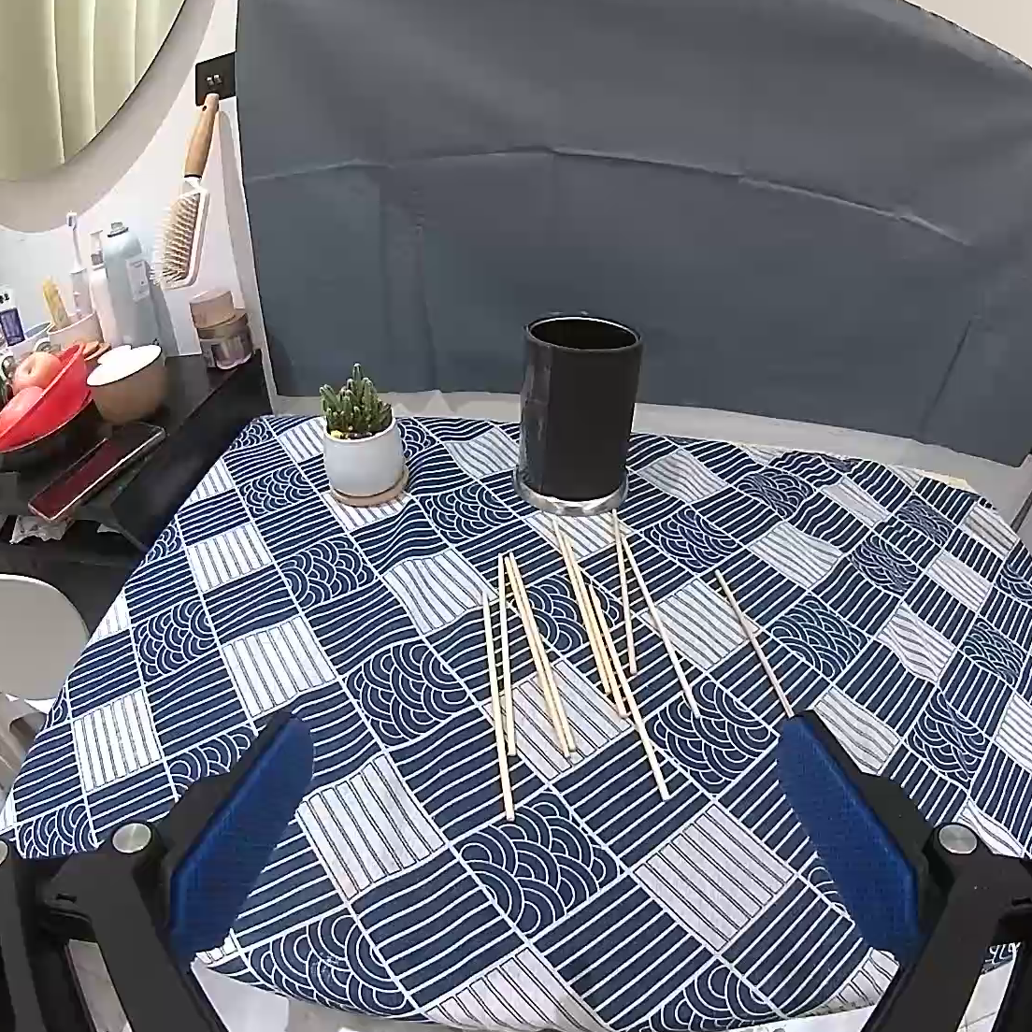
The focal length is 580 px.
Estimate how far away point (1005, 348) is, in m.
0.580
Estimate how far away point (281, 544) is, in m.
0.494
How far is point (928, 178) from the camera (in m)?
0.457
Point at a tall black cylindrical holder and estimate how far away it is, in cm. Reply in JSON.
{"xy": [582, 366], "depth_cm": 45.2}
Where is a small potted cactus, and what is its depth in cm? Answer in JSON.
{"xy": [365, 451], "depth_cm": 50.2}
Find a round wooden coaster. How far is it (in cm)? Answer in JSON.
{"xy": [354, 501], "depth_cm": 53.8}
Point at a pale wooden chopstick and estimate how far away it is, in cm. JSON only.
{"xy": [743, 619], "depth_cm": 44.8}
